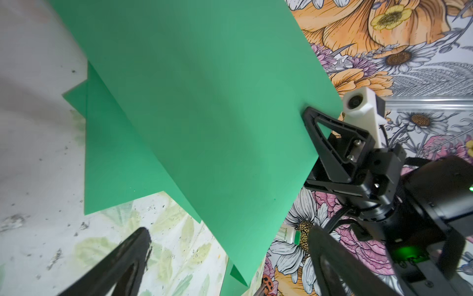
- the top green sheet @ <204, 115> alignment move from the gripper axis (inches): 0.9 left, 1.8 up
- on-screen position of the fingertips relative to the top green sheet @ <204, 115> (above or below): below
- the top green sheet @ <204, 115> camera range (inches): 5.4
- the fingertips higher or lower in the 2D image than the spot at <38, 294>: higher
